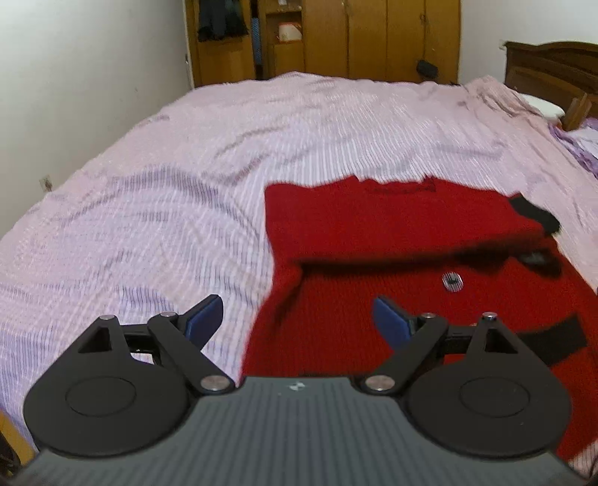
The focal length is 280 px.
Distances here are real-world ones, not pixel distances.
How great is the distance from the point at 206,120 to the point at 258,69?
103.71 inches

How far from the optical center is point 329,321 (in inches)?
9.67

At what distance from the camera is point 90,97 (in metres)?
1.465

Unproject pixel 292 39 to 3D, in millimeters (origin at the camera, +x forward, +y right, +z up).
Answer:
(2401, -63, 2029)

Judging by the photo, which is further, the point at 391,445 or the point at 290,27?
the point at 290,27

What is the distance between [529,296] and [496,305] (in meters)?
0.058

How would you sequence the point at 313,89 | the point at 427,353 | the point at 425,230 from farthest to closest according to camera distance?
the point at 313,89 → the point at 425,230 → the point at 427,353

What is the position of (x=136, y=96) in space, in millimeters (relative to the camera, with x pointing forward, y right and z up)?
(2042, -1490, 1271)

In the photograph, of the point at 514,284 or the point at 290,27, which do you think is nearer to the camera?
the point at 514,284

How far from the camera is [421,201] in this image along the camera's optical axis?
1.321ft

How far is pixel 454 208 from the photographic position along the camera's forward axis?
0.379 meters

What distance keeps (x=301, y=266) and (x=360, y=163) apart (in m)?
0.300

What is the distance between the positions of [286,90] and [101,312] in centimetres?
109.3

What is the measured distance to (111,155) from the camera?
665 mm

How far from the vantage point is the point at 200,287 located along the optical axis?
0.945ft

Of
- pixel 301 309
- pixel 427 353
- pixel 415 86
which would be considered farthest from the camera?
pixel 415 86

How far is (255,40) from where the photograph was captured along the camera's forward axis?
267.2 centimetres

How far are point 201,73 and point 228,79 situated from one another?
0.428 metres

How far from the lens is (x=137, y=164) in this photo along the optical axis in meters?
0.563

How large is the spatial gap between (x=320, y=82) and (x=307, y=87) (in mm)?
166

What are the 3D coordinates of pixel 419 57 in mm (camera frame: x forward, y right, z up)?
(2259, 1238, 1810)

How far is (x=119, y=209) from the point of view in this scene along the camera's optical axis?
0.411 m

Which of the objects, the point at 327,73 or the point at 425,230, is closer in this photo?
the point at 425,230
